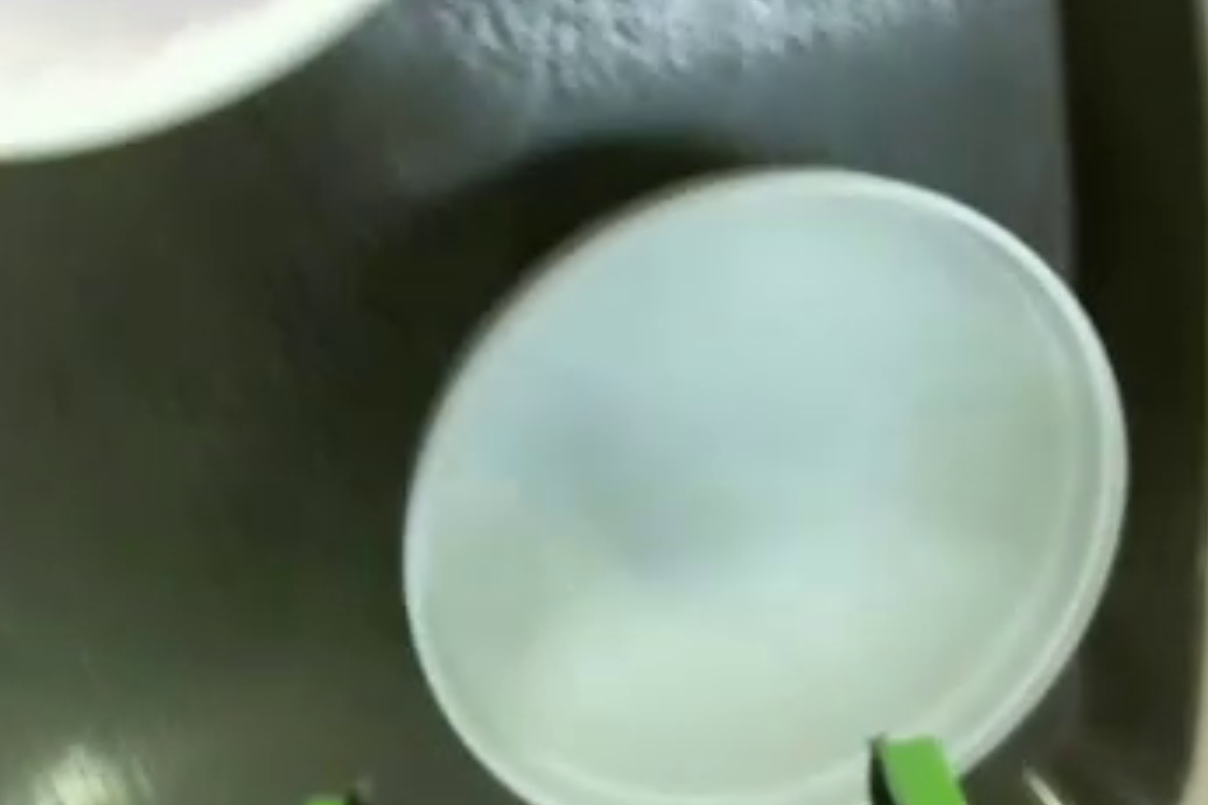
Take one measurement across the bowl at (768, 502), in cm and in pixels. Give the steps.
True span: about 11.1 cm
Edge pixels: (432, 695), (1092, 326)
Span in the image = sqrt((1092 - 432)^2 + (695 - 326)^2) = 756 px
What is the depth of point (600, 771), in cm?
19.9
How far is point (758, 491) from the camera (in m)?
0.232
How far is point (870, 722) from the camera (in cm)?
21.5
